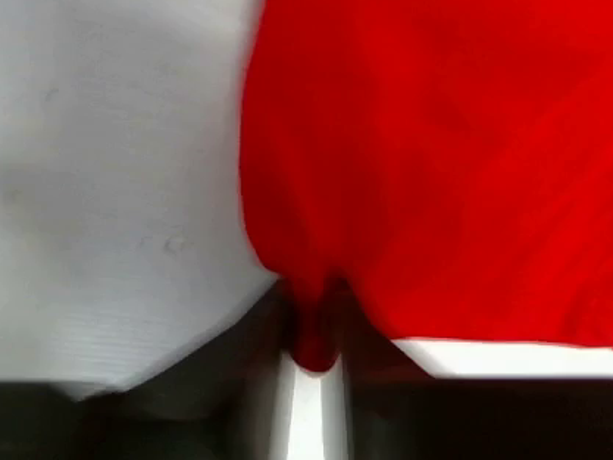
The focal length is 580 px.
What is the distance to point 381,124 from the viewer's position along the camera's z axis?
0.391ft

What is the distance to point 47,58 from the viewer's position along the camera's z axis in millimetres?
100

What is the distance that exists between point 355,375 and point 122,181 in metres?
0.065

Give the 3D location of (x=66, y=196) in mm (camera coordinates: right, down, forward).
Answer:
(-49, -7, 119)

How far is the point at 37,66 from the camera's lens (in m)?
0.101

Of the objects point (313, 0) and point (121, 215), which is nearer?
point (313, 0)

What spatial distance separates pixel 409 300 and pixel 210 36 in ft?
0.293

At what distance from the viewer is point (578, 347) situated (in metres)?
0.188

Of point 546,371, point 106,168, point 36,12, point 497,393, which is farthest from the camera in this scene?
point 546,371

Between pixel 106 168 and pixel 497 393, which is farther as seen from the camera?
pixel 106 168

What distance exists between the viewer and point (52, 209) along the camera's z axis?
0.397 ft

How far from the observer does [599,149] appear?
0.438 ft

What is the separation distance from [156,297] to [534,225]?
0.097 m

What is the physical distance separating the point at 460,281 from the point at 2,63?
0.384 ft

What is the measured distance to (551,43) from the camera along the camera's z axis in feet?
0.371

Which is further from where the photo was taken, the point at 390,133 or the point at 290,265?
the point at 290,265

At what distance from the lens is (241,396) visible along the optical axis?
0.254 ft

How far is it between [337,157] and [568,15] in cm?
5.3

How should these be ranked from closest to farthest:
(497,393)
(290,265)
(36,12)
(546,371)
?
(497,393) → (36,12) → (290,265) → (546,371)

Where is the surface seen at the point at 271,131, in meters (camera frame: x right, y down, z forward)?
(-0.007, -0.020, 0.115)

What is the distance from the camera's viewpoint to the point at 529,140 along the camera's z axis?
5.06 inches

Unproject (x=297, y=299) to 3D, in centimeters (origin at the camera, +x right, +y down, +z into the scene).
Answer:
(-0.2, 1.8, 14.9)

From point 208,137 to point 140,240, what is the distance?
3.1 cm
